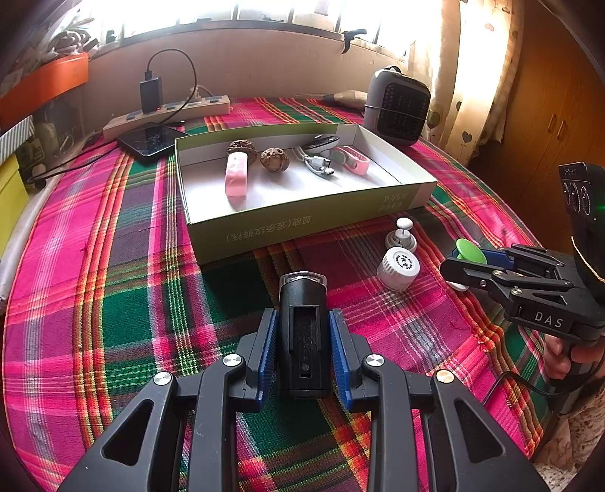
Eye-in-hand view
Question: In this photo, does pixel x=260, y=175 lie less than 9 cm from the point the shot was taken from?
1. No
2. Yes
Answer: 1

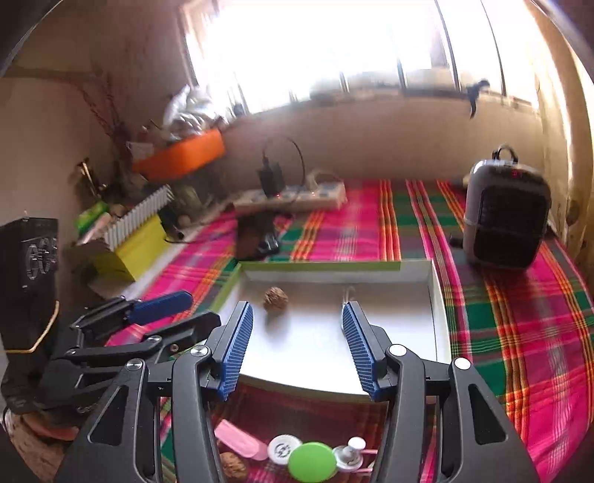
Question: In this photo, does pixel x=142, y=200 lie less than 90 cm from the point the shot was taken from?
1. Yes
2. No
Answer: 1

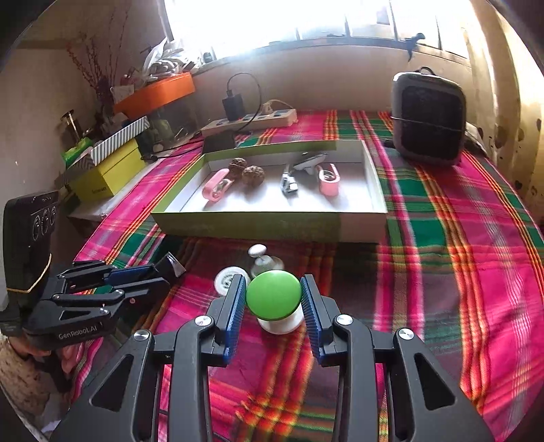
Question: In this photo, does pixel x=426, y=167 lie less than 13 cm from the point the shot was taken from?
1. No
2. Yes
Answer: 1

